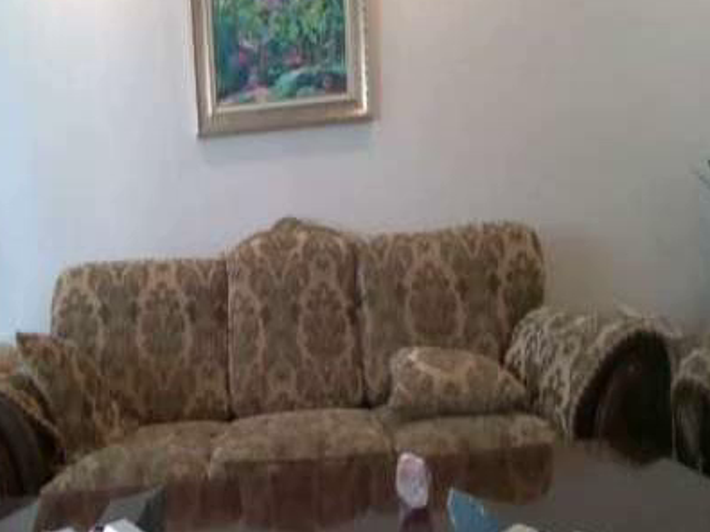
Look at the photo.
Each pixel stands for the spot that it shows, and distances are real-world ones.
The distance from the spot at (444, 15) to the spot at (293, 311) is 4.1 feet.
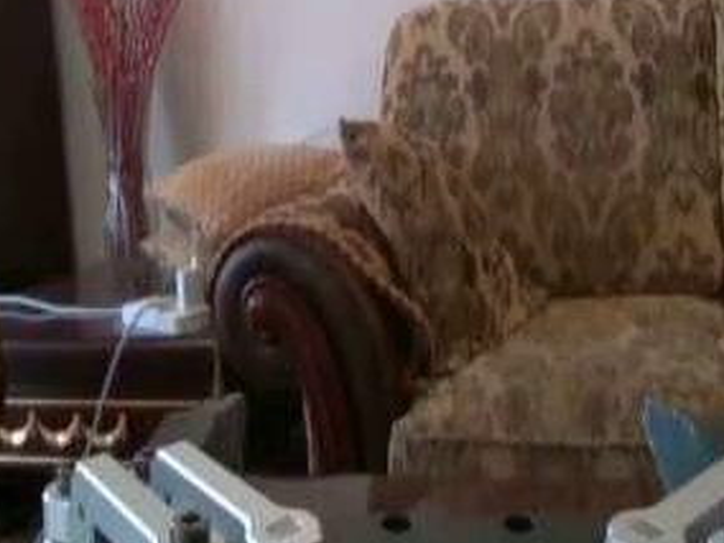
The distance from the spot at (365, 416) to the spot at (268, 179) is 2.2 feet.
